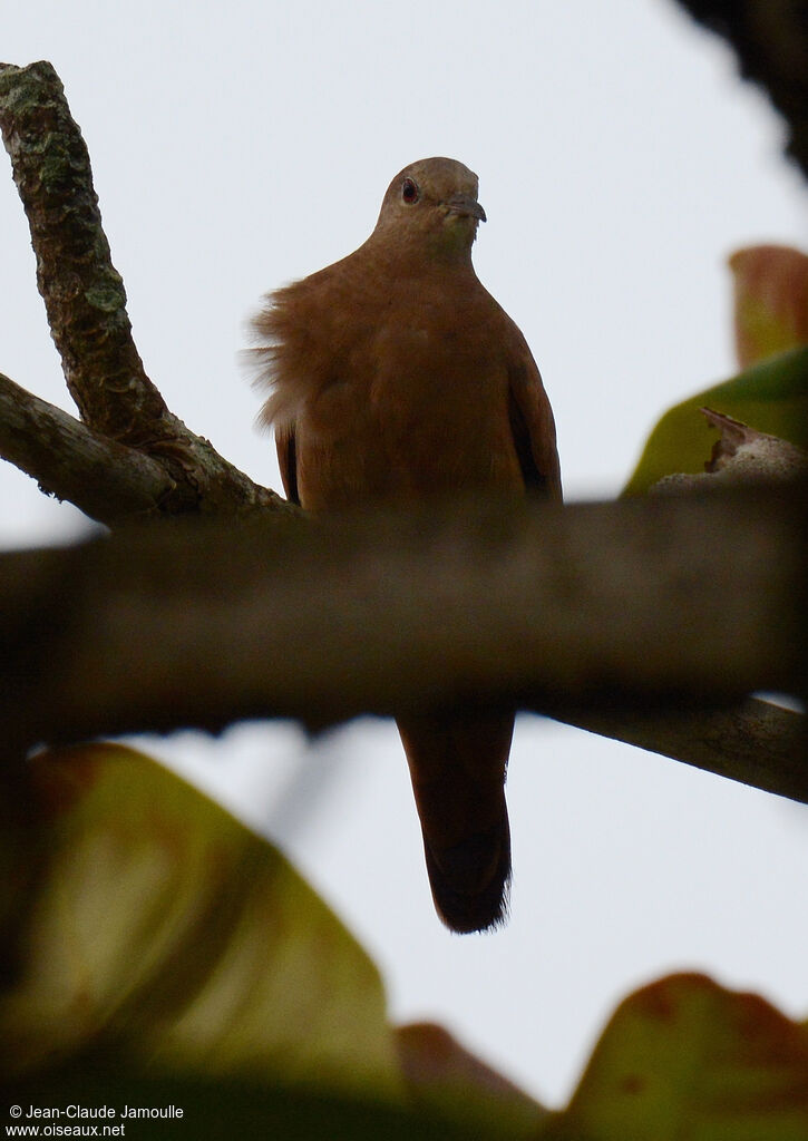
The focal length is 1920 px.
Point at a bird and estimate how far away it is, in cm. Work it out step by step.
Location: (417, 437)
Endpoints: (388, 186), (474, 928)
Span in the image = √((474 - 388)² + (928 - 186)²) = 747 px
Real span ≈ 16.0 cm
Depth = focal length × real span / span in the image = 1920 × 16.0 / 747 = 41.1 cm
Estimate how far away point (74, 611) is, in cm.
19.2
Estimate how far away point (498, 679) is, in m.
0.193
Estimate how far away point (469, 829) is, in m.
0.413
